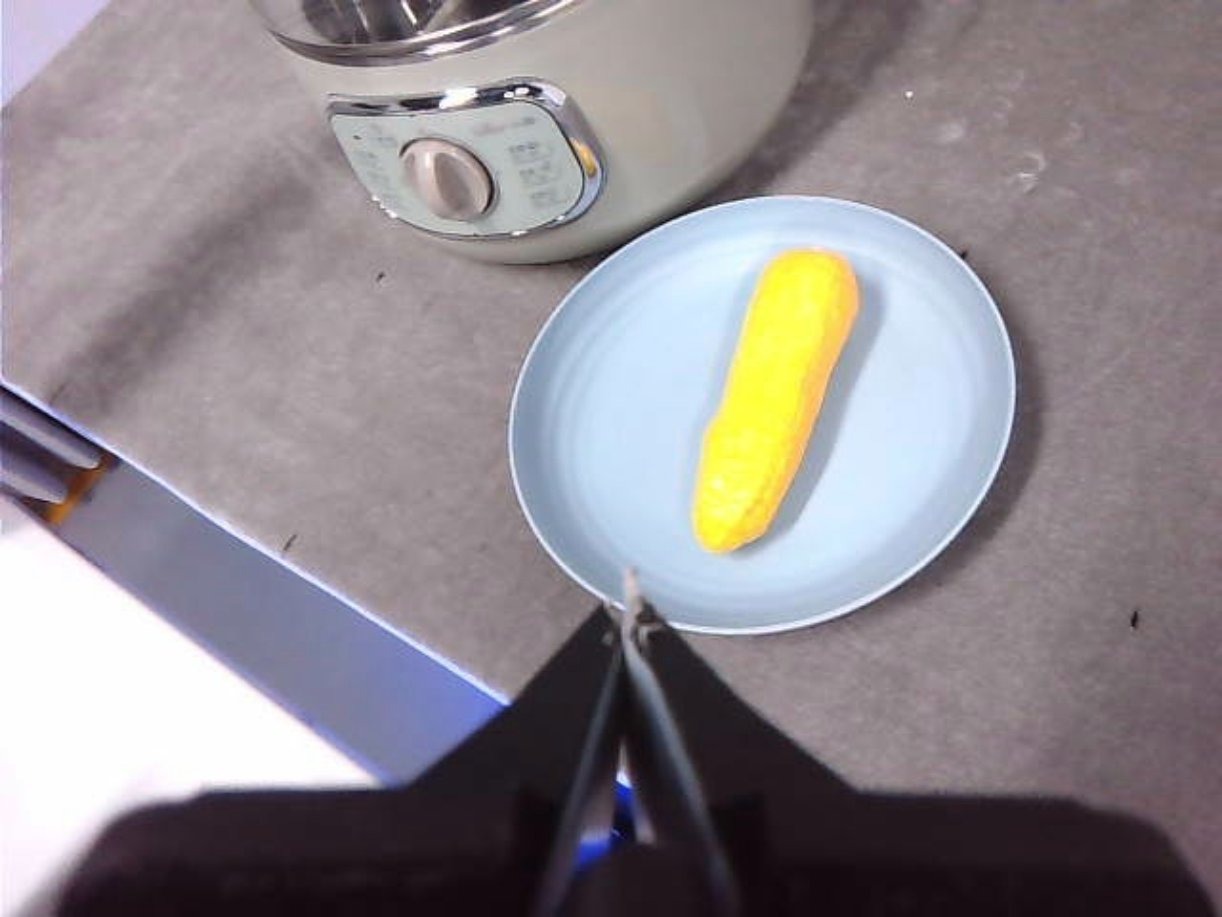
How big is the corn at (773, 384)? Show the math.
Actual span ≈ 12.7 cm
Edge pixels: (711, 551), (824, 252)
Apparent span = sqrt((824 - 711)^2 + (551 - 252)^2) = 320 px
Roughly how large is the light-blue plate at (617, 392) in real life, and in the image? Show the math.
Actual span ≈ 19.7 cm
Edge pixels: (533, 529), (991, 300)
Apparent span = sqrt((991 - 533)^2 + (529 - 300)^2) = 512 px
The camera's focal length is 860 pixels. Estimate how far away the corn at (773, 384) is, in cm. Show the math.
Depth = focal length * actual span / apparent span = 860 * 12.7 / 320 = 34.1 cm
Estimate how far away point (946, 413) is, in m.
0.333
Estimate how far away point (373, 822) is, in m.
0.055
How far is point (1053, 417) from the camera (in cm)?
32.7
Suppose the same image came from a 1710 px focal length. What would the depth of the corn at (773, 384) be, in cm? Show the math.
Depth = focal length * actual span / apparent span = 1710 * 12.7 / 320 = 67.9 cm
